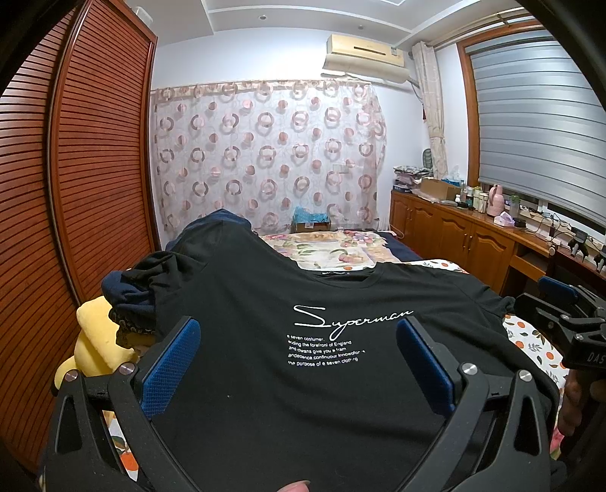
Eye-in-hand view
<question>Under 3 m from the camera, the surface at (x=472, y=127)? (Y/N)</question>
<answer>Y</answer>
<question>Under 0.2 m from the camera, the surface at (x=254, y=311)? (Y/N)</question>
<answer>N</answer>
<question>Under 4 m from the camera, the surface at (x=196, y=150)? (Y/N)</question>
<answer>Y</answer>
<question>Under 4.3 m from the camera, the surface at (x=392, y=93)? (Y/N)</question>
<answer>Y</answer>
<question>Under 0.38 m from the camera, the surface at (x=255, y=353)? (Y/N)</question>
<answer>Y</answer>
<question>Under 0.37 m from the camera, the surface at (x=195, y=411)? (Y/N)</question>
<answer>Y</answer>
